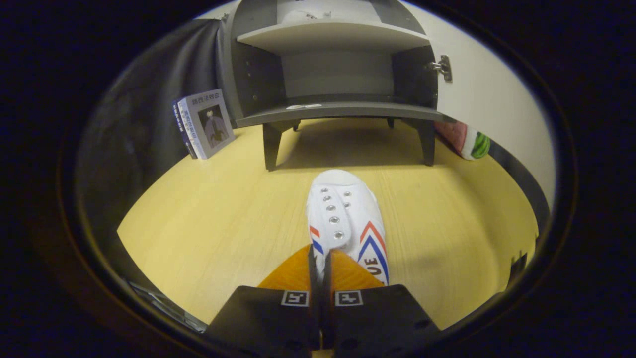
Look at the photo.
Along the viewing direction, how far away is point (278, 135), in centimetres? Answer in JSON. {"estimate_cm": 29.9}
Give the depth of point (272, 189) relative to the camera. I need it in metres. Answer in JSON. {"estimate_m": 0.274}
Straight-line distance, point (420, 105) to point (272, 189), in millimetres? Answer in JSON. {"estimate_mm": 356}
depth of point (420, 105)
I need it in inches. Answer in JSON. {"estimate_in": 10.1}
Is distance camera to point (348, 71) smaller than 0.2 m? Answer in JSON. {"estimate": false}
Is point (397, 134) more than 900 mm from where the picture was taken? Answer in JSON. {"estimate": false}
